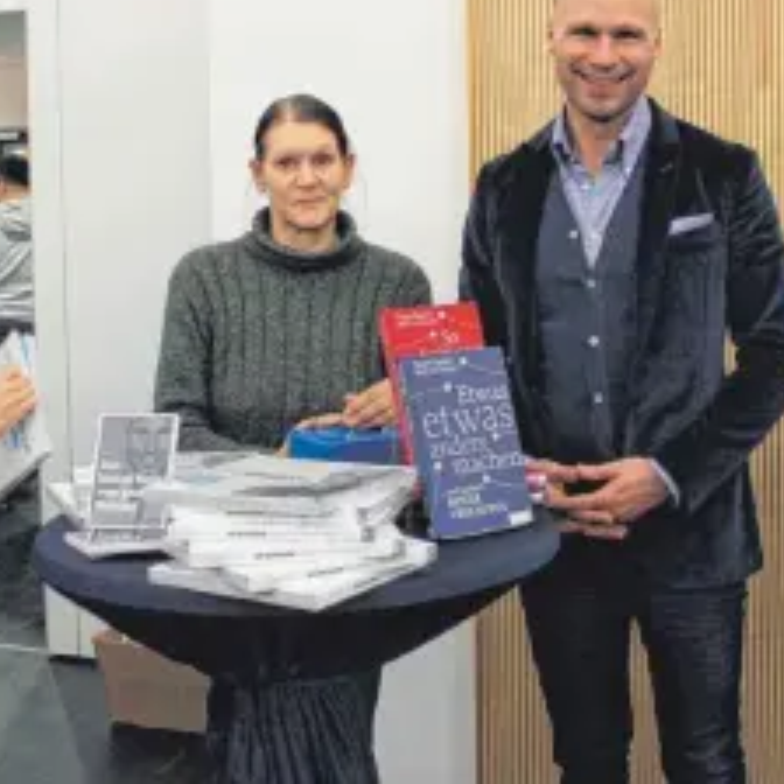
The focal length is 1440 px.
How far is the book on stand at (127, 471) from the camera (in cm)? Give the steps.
Edge pixels: (141, 412), (125, 530)
True span ≈ 15.6 cm
Apparent span = √((141 - 125)² + (530 - 412)²) = 119 px
Distance from the camera = focal length · true span / apparent span = 1440 · 15.6 / 119 = 188.8 cm
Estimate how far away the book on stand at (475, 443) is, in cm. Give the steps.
Edge pixels: (446, 352), (482, 536)
True span ≈ 25.2 cm
Apparent span = √((482 - 446)² + (536 - 352)²) = 187 px
Distance from the camera = focal length · true span / apparent span = 1440 · 25.2 / 187 = 194.1 cm
